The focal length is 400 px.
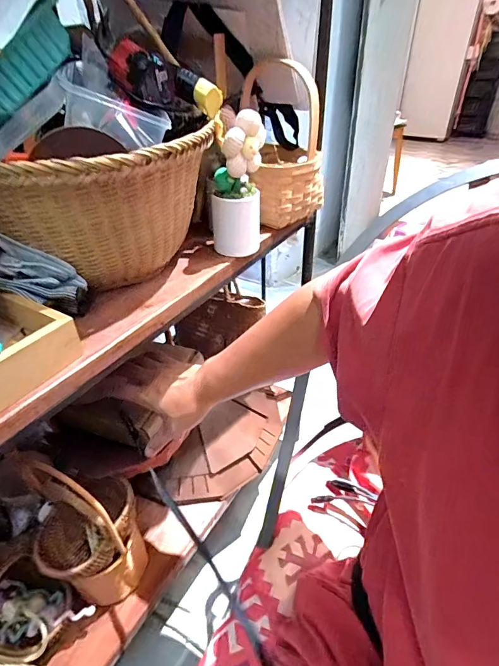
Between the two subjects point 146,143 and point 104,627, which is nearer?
point 146,143

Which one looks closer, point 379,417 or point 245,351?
point 379,417

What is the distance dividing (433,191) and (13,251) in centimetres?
52.7

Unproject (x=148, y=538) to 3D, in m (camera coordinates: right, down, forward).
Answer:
(-0.189, 0.381, 0.739)

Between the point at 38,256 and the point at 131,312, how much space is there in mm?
110

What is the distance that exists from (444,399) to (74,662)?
70.1 centimetres

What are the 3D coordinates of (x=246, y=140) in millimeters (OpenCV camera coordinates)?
(-4, -229, 474)

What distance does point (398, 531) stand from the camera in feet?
0.982

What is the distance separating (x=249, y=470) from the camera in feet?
2.723

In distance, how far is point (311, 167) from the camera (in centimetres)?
60.6

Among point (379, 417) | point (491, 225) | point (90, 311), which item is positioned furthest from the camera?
point (90, 311)

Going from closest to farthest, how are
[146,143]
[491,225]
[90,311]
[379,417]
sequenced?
1. [491,225]
2. [379,417]
3. [146,143]
4. [90,311]

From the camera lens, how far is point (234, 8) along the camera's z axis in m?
0.531

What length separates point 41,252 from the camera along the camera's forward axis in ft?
1.346

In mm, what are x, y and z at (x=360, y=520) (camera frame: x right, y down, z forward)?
(162, 274, 580)

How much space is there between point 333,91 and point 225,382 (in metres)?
1.469

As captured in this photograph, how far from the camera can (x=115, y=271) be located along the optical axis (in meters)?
0.449

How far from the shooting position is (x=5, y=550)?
0.622 meters

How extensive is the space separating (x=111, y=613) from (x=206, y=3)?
3.032ft

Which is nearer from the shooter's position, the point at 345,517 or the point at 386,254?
the point at 386,254

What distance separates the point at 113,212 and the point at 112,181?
3.6cm

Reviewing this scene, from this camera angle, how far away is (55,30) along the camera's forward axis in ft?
1.280

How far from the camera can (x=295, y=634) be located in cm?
38.3
